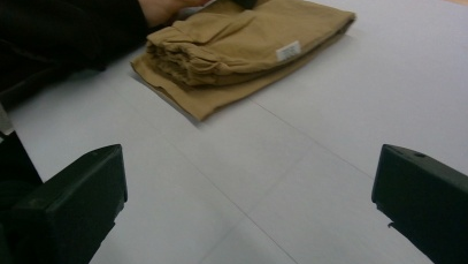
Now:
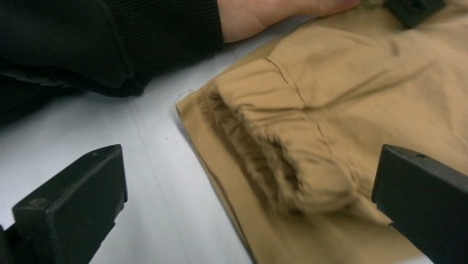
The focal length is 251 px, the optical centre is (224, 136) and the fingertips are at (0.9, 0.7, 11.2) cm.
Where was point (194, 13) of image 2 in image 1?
[129, 12]
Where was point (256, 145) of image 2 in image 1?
[175, 63]
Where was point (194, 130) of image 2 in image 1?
[143, 72]
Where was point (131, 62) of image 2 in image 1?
[99, 39]
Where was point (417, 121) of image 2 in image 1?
[251, 41]
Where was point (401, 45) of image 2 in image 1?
[242, 15]
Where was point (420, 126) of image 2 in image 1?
[252, 42]
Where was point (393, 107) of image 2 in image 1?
[239, 38]
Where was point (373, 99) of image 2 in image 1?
[230, 37]
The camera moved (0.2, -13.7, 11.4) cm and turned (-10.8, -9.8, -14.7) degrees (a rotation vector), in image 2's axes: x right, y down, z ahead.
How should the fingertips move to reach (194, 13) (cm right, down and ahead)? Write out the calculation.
Same point in image 1: (129, 12)
Lens distortion: small
Without the rotation = (129, 12) rotated by (10.8, 9.8, 14.7) degrees = (209, -64)
Shift in y = -64 − 13 = -77 px
Pixels from centre = -64 − 136 = -200 px
Depth = (focal length × move down − pixels from centre × move ahead) ÷ shift = (251 × (-13.7) − (-200) × 11.4) ÷ (-77) = (-3438.7 − (-2280)) ÷ (-77) = -1158.7 ÷ (-77) = 15.0 cm
Right of the camera = (x − centre x) × depth ÷ focal length = (194 − 224) × 15.0 ÷ 251 = -1.8 cm
Down from the camera = (y − centre y) × depth ÷ focal length = (13 − 136) × 15.0 ÷ 251 = -7.4 cm
Offset = (right, down, depth) − fingertips = (-1.8, -7.4, 15.0) − (0.9, 0.7, 11.2) = (-2.7, -8.1, 3.8) cm
Between the fingers? no
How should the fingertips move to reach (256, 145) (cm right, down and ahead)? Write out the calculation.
Same point in image 1: (175, 63)
Lens distortion: small
Without the rotation = (175, 63) rotated by (10.8, 9.8, 14.7) degrees = (244, 4)
Shift in y = 4 − 145 = -141 px
Pixels from centre = 4 − 136 = -132 px
Depth = (focal length × move down − pixels from centre × move ahead) ÷ shift = (251 × (-13.7) − (-132) × 11.4) ÷ (-141) = (-3438.7 − (-1504.8)) ÷ (-141) = -1933.9 ÷ (-141) = 13.7 cm
Right of the camera = (x − centre x) × depth ÷ focal length = (256 − 224) × 13.7 ÷ 251 = 1.7 cm
Down from the camera = (y − centre y) × depth ÷ focal length = (145 − 136) × 13.7 ÷ 251 = 0.5 cm
Offset = (right, down, depth) − fingertips = (1.7, 0.5, 13.7) − (0.9, 0.7, 11.2) = (0.8, -0.2, 2.5) cm
Between the fingers? no
